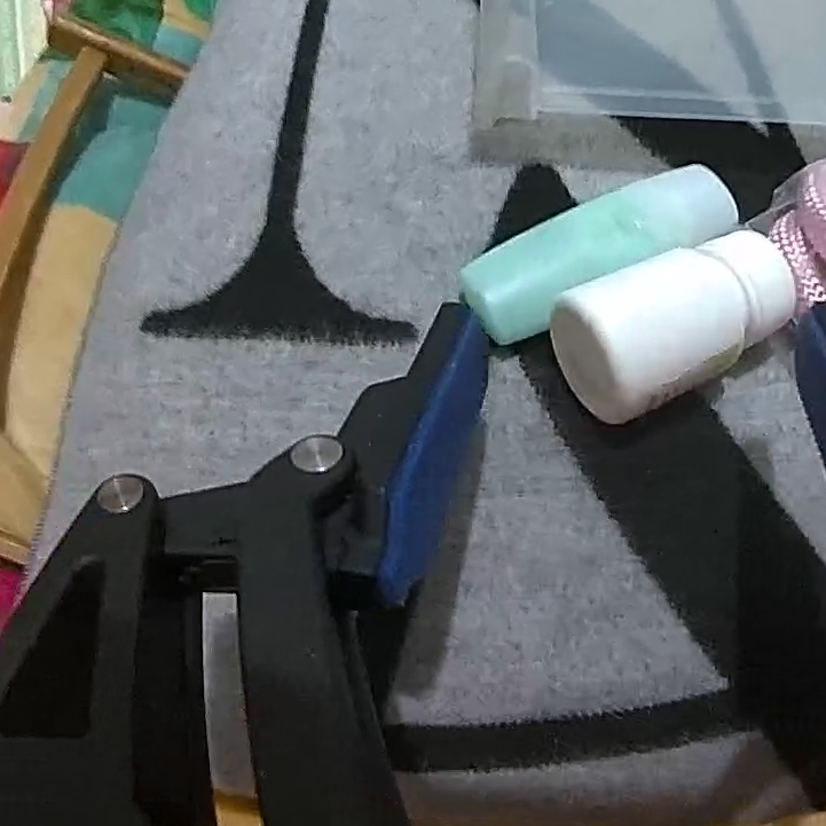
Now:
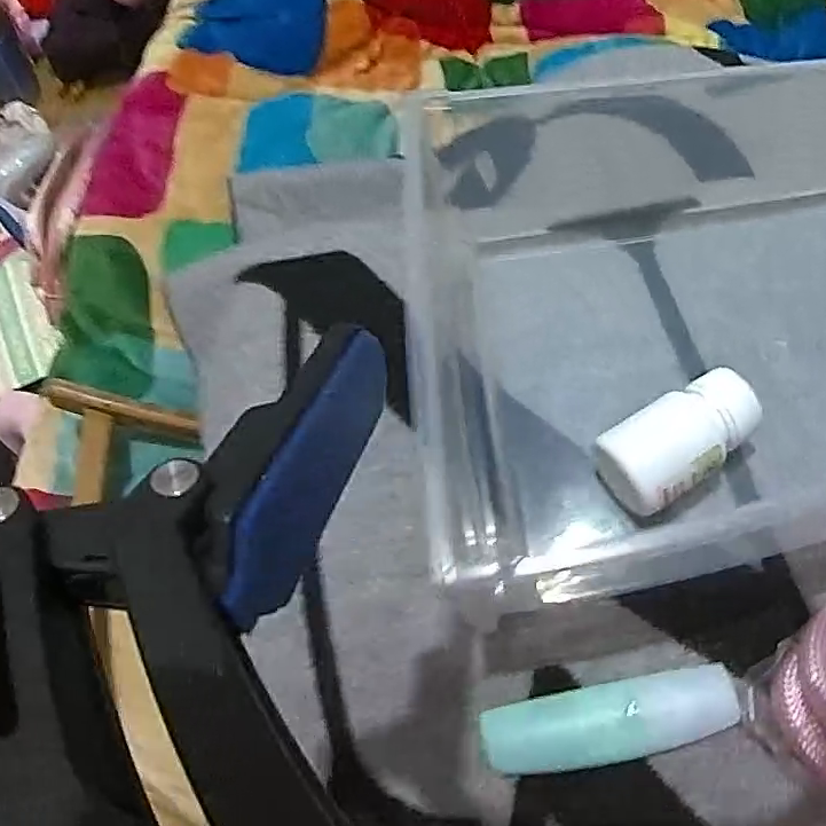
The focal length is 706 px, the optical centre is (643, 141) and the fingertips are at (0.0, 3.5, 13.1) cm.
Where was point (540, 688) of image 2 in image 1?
[530, 195]
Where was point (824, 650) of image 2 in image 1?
[825, 183]
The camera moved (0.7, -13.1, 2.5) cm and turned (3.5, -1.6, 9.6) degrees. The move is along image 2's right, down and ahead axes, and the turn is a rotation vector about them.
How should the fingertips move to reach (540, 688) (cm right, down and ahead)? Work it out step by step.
Match in image 1: (530, 195)
Lens distortion: too large to triangulate
Depth by eye: about 15.7 cm
Right of the camera: about -3.0 cm
Down from the camera: about 15.8 cm
Offset = (right, down, depth) - fingertips = (-3.0, 15.8, 15.7) - (0.0, 3.5, 13.1) = (-3.0, 12.3, 2.6) cm
Between the fingers? no
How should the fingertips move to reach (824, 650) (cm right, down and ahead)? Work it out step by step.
Match in image 1: (825, 183)
Lens distortion: too large to triangulate
Depth by eye: about 15.3 cm
Right of the camera: about 5.0 cm
Down from the camera: about 14.1 cm
Offset = (right, down, depth) - fingertips = (5.0, 14.1, 15.3) - (0.0, 3.5, 13.1) = (5.0, 10.6, 2.2) cm
Between the fingers? no
